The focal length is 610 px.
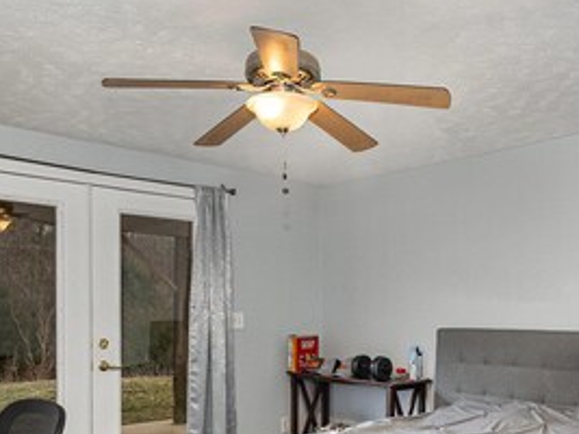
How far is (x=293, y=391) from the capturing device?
5445 millimetres

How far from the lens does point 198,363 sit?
4.78 m

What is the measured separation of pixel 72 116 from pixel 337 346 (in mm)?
2888

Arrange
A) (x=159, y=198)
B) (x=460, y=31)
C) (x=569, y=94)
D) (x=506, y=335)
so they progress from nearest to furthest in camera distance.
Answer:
(x=460, y=31), (x=569, y=94), (x=506, y=335), (x=159, y=198)

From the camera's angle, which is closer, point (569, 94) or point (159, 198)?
point (569, 94)

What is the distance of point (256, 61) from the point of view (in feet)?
7.35

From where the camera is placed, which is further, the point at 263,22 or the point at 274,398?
the point at 274,398

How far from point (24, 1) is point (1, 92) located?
47.1 inches

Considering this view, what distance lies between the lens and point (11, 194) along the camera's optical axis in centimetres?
433

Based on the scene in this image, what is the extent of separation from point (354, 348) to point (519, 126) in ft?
8.16

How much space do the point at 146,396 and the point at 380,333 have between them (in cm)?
195

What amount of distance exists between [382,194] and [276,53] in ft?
10.8

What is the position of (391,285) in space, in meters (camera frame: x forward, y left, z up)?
(5.07, -0.89, -0.59)

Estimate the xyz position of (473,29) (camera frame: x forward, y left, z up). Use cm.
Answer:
(257, -78, 77)

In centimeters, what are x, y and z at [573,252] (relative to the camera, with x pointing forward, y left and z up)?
(378, -188, -23)

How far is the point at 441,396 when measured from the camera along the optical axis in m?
4.32

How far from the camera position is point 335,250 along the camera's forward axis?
5669mm

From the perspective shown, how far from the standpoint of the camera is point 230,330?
4.97 meters

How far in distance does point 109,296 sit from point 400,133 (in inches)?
93.6

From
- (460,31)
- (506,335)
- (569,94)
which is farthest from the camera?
(506,335)

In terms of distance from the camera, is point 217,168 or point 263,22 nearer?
point 263,22

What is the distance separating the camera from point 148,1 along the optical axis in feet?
8.33

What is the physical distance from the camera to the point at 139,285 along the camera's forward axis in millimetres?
4790
